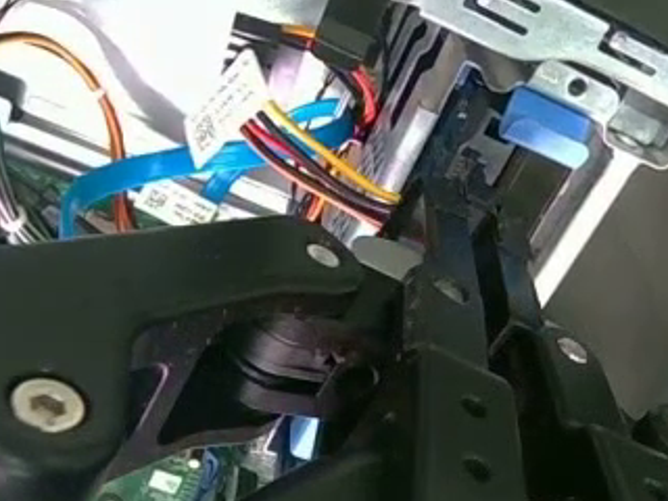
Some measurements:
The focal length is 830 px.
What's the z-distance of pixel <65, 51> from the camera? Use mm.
Roughly 292 mm from the viewpoint.
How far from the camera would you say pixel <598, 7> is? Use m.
About 0.129 m.
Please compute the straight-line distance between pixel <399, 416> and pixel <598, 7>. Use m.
Roughly 0.078 m in a straight line.
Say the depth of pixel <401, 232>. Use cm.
The depth is 14.7 cm.
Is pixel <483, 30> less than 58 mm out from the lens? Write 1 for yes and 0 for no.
0
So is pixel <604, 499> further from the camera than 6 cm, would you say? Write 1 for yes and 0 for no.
1
